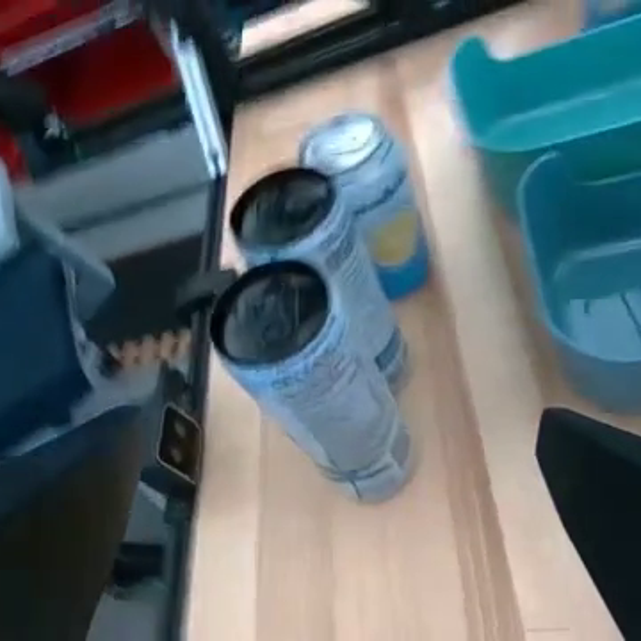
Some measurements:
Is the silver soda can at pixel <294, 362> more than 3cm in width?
yep
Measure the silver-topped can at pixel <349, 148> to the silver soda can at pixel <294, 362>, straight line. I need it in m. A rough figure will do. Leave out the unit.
0.16
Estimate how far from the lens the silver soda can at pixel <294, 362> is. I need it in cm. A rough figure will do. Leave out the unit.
23
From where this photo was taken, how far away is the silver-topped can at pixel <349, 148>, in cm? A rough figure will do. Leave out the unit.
33
